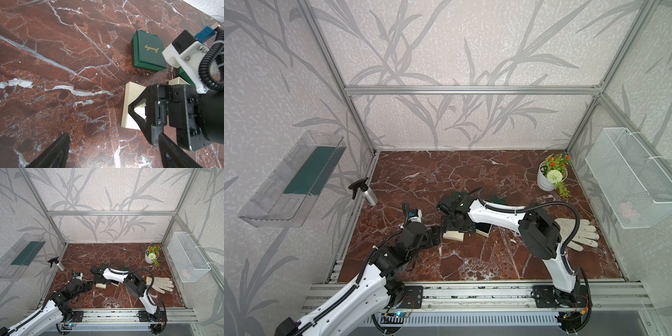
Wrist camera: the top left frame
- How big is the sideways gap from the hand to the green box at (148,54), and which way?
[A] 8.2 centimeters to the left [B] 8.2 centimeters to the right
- B
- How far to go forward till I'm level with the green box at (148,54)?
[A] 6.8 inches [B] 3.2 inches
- A
